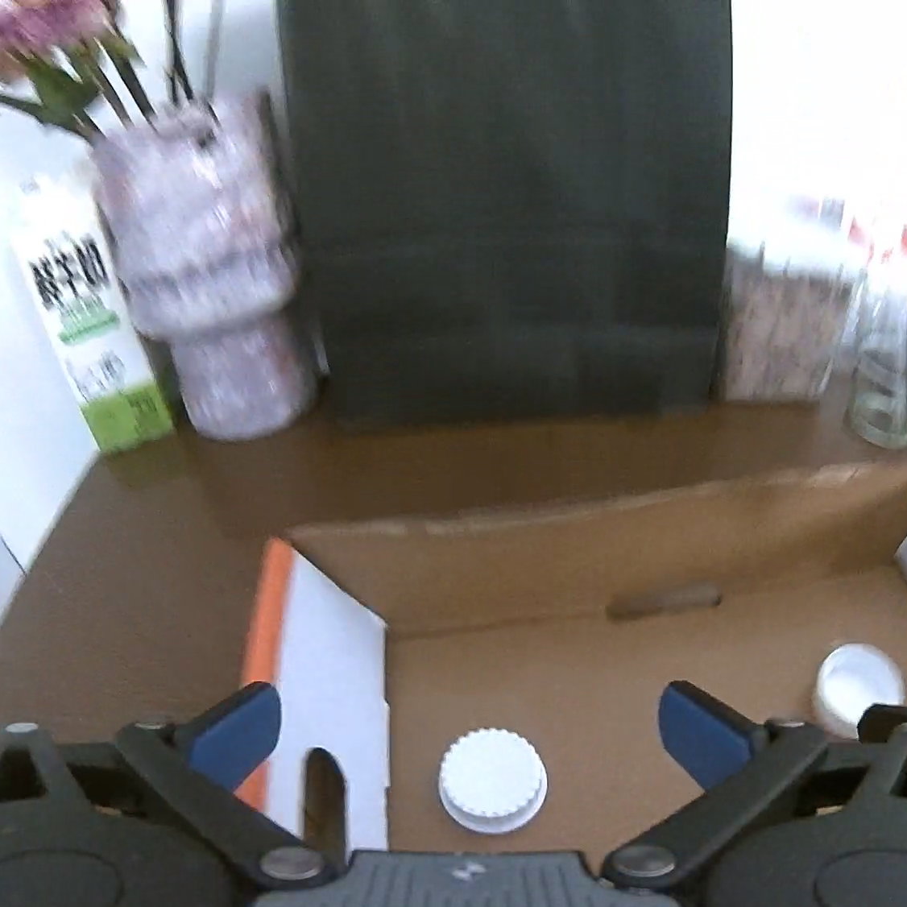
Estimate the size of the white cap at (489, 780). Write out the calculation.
Real size ≈ 4.1 cm
Edges: (437, 779), (548, 783)
Size in pixels = sqrt((548 - 437)^2 + (783 - 779)^2) = 111 px
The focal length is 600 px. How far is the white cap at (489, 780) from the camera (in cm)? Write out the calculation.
Depth = focal length * real size / size in pixels = 600 * 4.1 / 111 = 22.2 cm
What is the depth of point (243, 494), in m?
0.372
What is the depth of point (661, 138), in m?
0.267
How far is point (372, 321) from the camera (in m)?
0.358
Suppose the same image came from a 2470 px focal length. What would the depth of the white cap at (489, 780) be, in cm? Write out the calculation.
Depth = focal length * real size / size in pixels = 2470 * 4.1 / 111 = 91.2 cm
